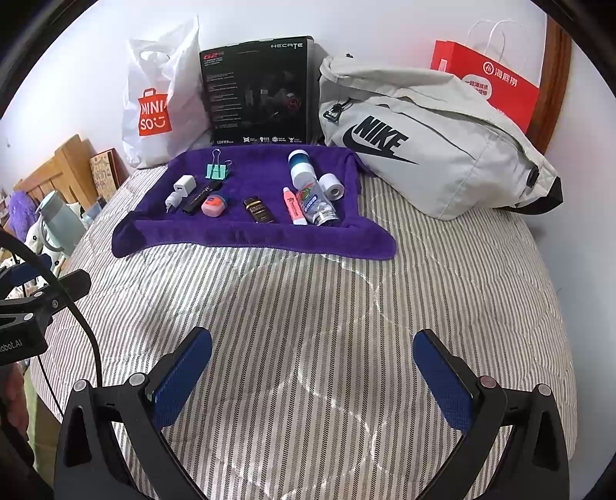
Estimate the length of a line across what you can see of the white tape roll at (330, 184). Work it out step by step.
Physical span ~ 4.1 cm
Edges: (324, 174), (339, 198)
Span in the image = sqrt((339 - 324)**2 + (198 - 174)**2) = 28 px
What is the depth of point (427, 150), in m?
0.264
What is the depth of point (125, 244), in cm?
26.3
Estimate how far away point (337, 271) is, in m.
0.267
